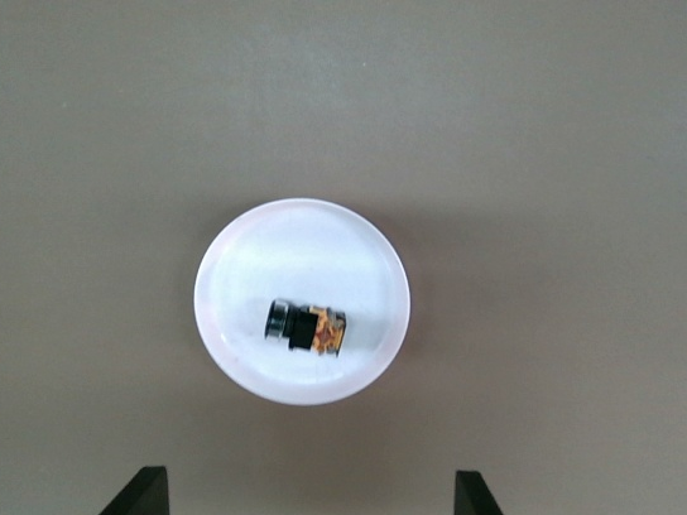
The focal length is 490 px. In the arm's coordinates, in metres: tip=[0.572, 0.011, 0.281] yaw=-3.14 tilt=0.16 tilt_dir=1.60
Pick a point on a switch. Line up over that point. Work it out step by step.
Switch: pixel (304, 326)
Where the gripper would land: (330, 285)
Gap right in the image: about -0.022 m
Gap up in the image: about -0.030 m
Image right, in the arm's axes = (cos(yaw), sin(yaw)) = (cos(-3.14), sin(-3.14)) = (-1.000, -0.002)
Image up, in the arm's axes = (-sin(yaw), cos(yaw)) = (0.002, -1.000)
Move = gap right * image right + gap up * image up = -0.022 * (-1.000, -0.002) + (-0.030) * (0.002, -1.000) = (0.022, 0.030) m
Goal = tip + move = (0.572, 0.011) + (0.022, 0.030) = (0.594, 0.041) m
Length of the move = sqrt(0.022^2 + 0.030^2) = 0.037 m
Lined up already (within 0.02 m)? 0.037 >= 0.02, so no
